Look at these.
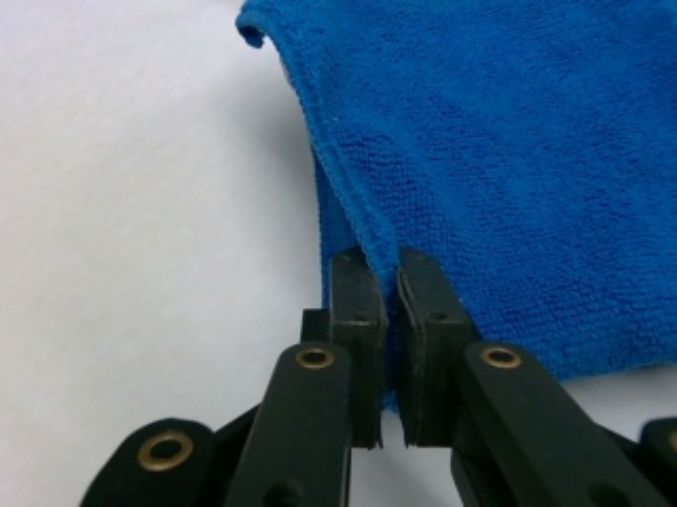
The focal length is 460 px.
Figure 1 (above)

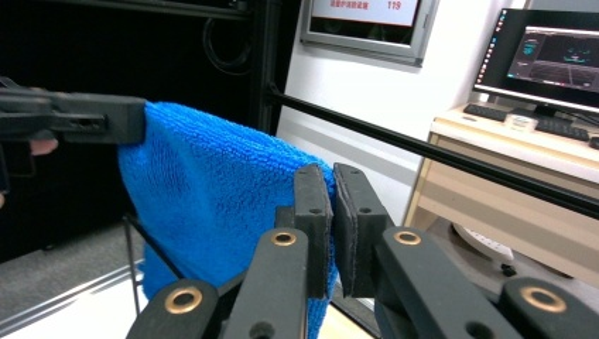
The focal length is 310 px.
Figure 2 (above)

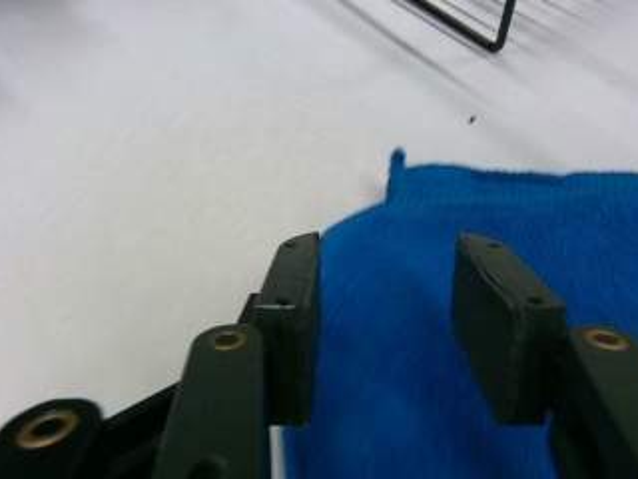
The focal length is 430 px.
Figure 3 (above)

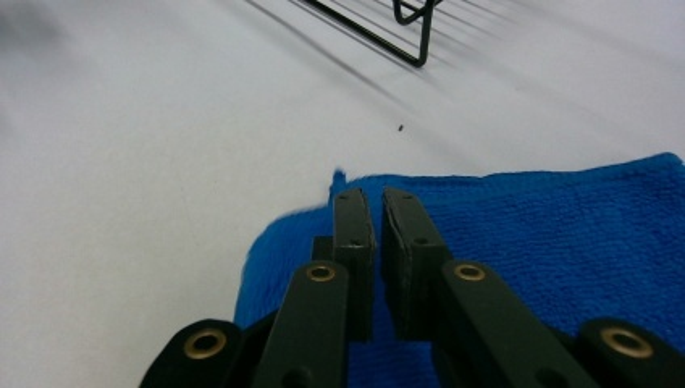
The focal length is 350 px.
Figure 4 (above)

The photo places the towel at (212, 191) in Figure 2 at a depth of 16 cm.
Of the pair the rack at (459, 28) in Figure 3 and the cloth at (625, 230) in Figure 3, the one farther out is the rack.
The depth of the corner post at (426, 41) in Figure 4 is 18 cm.
